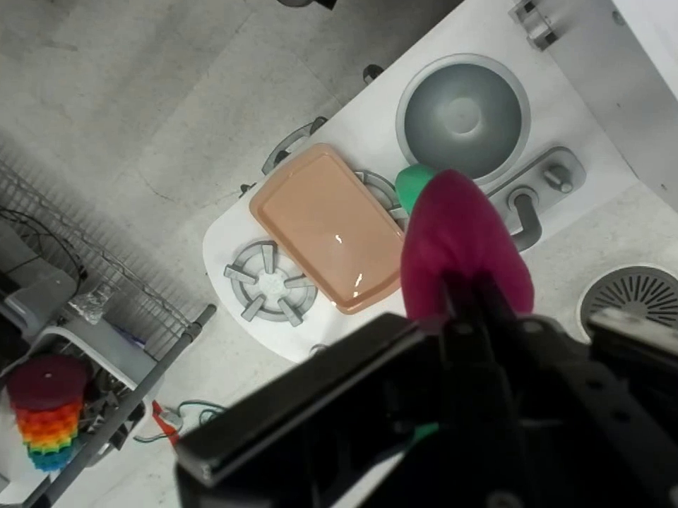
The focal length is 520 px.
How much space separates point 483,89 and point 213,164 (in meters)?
0.785

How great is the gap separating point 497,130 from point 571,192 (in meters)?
0.119

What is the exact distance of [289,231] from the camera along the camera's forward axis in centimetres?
72.3

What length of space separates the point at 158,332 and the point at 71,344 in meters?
0.205

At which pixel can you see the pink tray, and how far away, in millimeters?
[332, 233], 708 millimeters

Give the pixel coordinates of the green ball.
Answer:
[412,185]

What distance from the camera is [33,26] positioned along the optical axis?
1.239m

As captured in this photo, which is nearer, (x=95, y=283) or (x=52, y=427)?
(x=52, y=427)

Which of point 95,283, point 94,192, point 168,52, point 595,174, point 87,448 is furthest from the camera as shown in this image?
point 95,283

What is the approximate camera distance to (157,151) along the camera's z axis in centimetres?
127.9

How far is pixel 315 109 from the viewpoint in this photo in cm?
113.0

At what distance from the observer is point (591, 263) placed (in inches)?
42.14

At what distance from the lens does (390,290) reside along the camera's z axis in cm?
72.1

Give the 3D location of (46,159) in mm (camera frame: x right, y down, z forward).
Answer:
(-732, -237, 1369)

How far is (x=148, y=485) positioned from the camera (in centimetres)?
182.9

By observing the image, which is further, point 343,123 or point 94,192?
point 94,192

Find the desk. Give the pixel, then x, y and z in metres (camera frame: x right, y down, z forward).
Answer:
[368, 130], at (0.038, -0.159, 0.667)

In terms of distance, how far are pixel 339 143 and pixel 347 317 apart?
0.264m

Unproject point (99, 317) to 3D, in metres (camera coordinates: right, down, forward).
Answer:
(-0.609, 0.162, 1.379)

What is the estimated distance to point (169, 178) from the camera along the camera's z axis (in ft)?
4.270

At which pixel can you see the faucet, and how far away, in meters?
(529, 218), 0.560 meters
